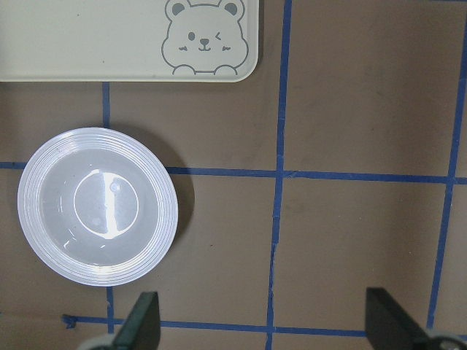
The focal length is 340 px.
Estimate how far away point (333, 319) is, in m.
0.510
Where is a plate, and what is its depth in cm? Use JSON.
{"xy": [98, 207], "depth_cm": 49.0}
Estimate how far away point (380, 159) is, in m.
0.470
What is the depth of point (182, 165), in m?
0.482
